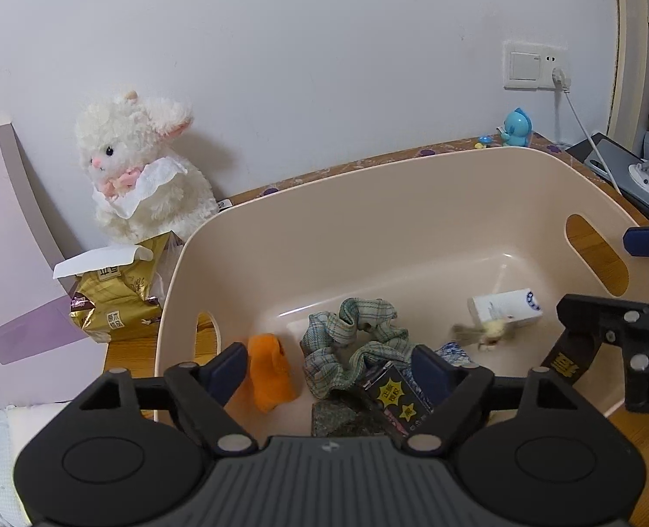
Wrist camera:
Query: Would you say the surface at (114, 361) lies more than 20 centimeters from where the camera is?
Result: yes
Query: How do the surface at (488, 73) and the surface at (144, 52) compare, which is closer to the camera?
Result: the surface at (144, 52)
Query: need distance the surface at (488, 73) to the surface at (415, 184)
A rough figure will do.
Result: 36 centimeters
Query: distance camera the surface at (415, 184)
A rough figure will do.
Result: 24 centimeters
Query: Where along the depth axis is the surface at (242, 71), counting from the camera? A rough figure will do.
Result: 36 centimeters
